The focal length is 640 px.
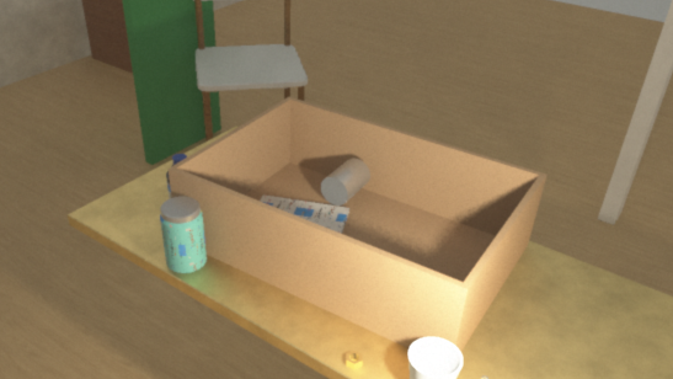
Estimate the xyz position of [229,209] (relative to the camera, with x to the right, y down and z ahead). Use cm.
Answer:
(-19.5, 3.7, 115.6)

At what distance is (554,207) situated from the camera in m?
2.70

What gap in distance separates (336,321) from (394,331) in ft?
0.35

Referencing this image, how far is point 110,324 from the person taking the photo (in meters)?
2.01

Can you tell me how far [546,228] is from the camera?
8.430 ft

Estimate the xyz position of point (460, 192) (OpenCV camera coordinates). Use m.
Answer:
(0.259, 0.007, 1.347)

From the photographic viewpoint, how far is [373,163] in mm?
1433

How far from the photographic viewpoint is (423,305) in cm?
100.8

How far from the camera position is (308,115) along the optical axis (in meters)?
1.47

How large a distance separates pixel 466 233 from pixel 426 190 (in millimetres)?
127

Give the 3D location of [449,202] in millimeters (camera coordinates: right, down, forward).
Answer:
(241, 28, 1372)

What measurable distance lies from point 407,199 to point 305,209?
23.1 centimetres

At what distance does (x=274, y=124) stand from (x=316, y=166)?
150 mm

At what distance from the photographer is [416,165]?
137.5 centimetres

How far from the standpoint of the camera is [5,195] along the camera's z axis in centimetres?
259.5

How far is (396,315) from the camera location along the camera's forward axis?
1.05 m
